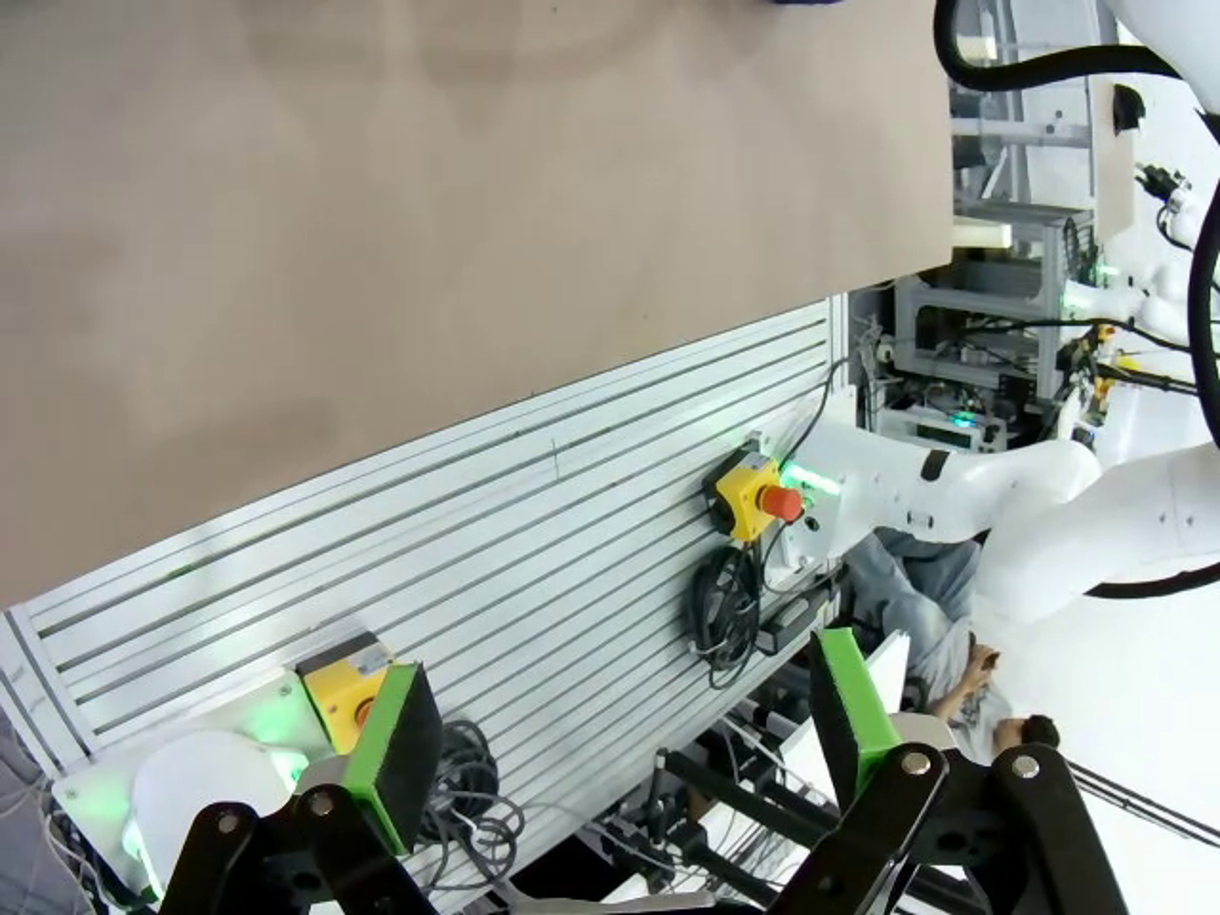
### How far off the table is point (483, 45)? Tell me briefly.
It's 0.0 cm up.

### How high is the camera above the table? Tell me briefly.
It's 35.5 cm up.

